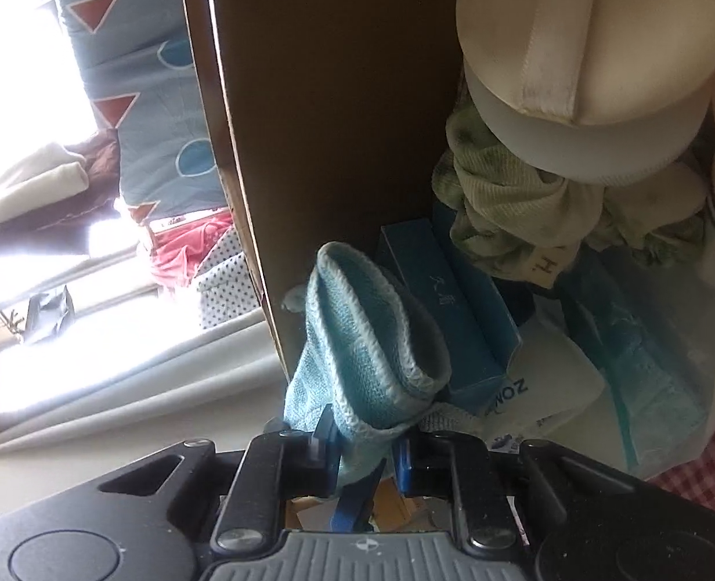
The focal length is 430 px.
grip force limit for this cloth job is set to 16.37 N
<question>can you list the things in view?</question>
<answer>there's a black gripper, a light blue cloth, a brown panel, a blue box, a greenish bunched cloth, a cream rounded item with a strap, some plastic bags, a patterned curtain and a bright window.</answer>
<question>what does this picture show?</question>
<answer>a black gripper is holding a folded light blue cloth next to a brown panel, with boxes, bags and other fabric items nearby and a bright window off to the left.</answer>
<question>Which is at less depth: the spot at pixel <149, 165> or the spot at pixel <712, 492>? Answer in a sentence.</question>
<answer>Between the spot at pixel <149, 165> and the spot at pixel <712, 492>, the one that comes first in depth is the spot at pixel <712, 492>.</answer>
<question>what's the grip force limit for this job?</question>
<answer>the grip force limit is 16.37 N.</answer>
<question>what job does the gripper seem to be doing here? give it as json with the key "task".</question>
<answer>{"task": "picking up or placing a folded light blue cloth"}</answer>
